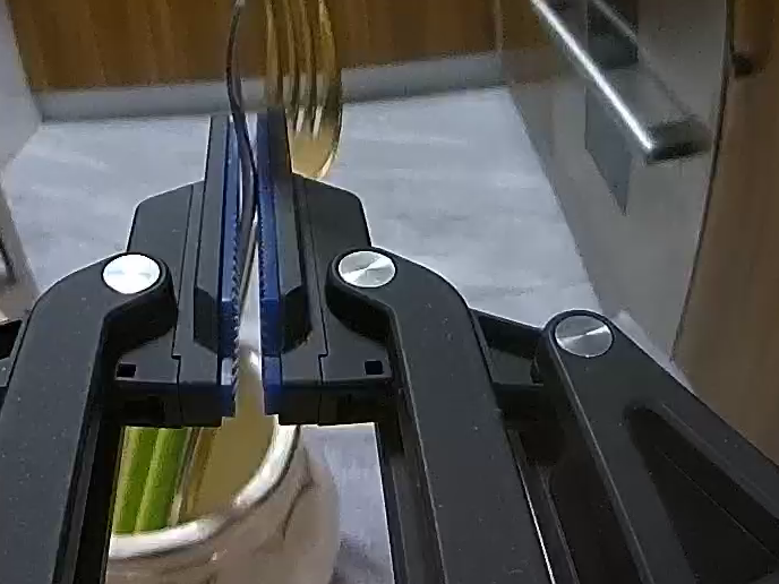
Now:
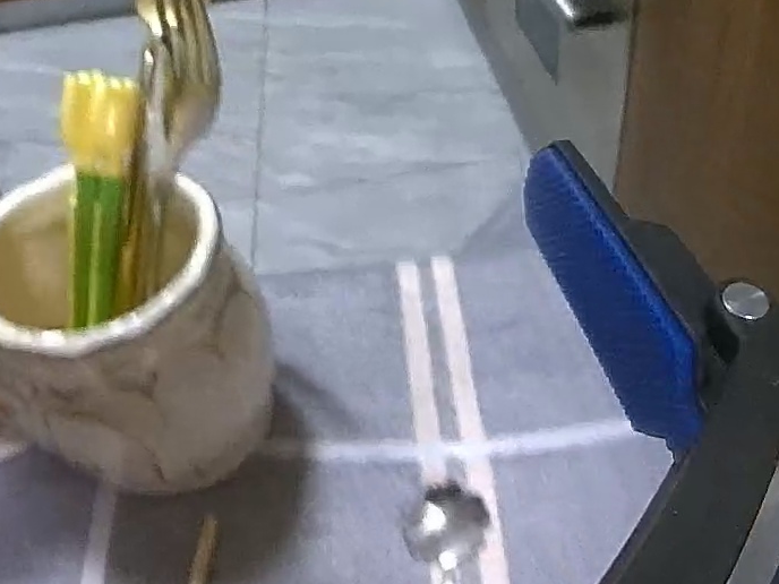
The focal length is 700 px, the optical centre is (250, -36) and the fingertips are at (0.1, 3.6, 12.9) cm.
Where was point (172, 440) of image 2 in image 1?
out of view
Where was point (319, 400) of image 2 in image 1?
[379, 580]
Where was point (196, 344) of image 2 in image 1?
[262, 546]
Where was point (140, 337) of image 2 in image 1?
[201, 543]
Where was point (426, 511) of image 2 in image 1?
out of view
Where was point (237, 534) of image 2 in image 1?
out of view
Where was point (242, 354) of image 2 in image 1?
[309, 547]
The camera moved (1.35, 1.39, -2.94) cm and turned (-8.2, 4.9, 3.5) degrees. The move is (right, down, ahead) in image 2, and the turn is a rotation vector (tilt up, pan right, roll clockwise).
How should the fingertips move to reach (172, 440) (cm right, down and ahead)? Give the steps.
Same point in image 1: out of view, so can't triangulate
Depth by eye ~ 16.3 cm
Right of the camera ~ -2.2 cm
Down from the camera ~ 13.5 cm
From the fingertips = (right, down, depth) - fingertips = (-2.2, 13.5, 16.3) - (0.1, 3.6, 12.9) = (-2.3, 9.9, 3.4) cm
Between the fingers? no
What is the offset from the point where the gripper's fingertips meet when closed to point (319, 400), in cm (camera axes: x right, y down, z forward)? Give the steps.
Same point in image 1: (379, 580)
Lens distortion: too large to triangulate
Depth by eye ~ 21.6 cm
Right of the camera ~ 2.5 cm
Down from the camera ~ 15.7 cm
From the fingertips = (right, down, depth) - fingertips = (2.5, 15.7, 21.6) - (0.1, 3.6, 12.9) = (2.4, 12.1, 8.7) cm
Between the fingers? no
